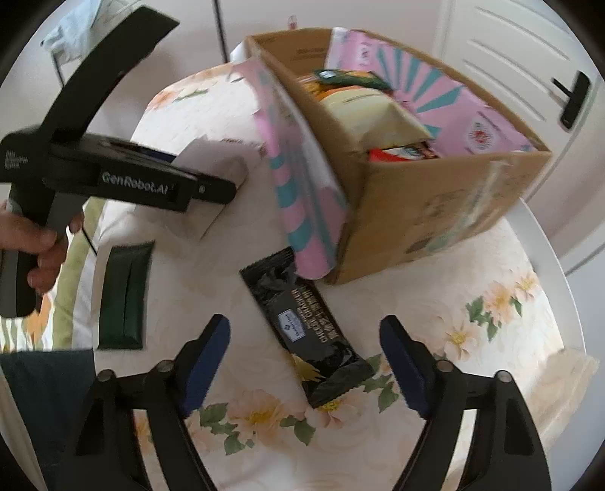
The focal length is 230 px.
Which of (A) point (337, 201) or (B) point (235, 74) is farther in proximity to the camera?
(B) point (235, 74)

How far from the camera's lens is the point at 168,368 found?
0.07m

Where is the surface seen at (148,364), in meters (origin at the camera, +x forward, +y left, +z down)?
(0.122, 0.108, 0.074)

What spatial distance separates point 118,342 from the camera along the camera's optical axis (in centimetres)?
12.1

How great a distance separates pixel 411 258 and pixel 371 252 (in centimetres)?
5.3

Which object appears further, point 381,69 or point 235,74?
point 235,74

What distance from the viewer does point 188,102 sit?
0.29 meters

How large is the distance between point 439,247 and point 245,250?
13.8 centimetres

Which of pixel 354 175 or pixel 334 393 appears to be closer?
pixel 354 175

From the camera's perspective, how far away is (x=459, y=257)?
0.16 metres

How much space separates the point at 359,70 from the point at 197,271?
0.35 meters

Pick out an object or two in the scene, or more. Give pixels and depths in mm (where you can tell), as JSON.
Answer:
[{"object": "dark green packet", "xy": [123, 298], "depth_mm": 137}, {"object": "cardboard box", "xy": [445, 212], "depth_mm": 92}, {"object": "white door", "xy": [529, 57]}, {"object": "black cracker bar", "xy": [306, 325], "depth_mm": 129}]

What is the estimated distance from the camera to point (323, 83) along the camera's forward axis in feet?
0.64

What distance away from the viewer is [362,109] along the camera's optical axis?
16.7 centimetres

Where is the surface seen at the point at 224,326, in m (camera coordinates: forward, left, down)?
(0.100, 0.037, 0.032)

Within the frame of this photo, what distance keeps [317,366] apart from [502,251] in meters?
0.19

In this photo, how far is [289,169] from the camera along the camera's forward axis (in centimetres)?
17.1

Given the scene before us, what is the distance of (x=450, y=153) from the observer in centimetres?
17.3
